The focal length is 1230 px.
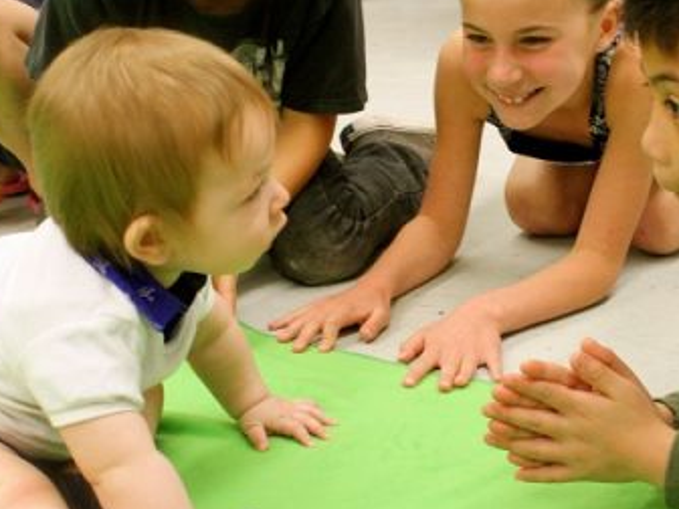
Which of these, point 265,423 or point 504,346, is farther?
point 504,346

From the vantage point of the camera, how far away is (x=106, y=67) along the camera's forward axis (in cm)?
83

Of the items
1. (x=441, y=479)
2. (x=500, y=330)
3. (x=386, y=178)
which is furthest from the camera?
(x=386, y=178)

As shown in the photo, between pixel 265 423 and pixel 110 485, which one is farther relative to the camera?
pixel 265 423

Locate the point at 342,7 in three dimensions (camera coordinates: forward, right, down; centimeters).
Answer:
(146, 0, -29)

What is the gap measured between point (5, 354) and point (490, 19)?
0.63 m

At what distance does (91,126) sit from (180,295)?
148 mm

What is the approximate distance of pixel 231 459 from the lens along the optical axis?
3.38 feet

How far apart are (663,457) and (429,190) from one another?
2.10ft

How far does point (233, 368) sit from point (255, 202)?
21 cm

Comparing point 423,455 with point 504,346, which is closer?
point 423,455

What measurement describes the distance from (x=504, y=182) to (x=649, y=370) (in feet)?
2.32

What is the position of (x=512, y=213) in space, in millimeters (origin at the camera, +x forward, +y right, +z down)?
(1628, 231, -55)

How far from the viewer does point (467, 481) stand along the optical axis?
38.5 inches

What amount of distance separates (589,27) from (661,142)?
0.46 meters

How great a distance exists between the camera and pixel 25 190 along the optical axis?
72.3 inches

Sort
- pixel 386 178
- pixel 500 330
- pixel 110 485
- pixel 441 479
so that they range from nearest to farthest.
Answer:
1. pixel 110 485
2. pixel 441 479
3. pixel 500 330
4. pixel 386 178

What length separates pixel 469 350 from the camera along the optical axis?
1203 millimetres

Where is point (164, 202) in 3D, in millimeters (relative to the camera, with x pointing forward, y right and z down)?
(839, -118, -35)

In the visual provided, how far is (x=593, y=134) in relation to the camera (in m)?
1.40

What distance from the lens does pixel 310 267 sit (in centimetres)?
145

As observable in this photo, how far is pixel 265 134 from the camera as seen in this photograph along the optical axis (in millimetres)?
863

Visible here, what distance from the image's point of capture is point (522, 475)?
923 mm
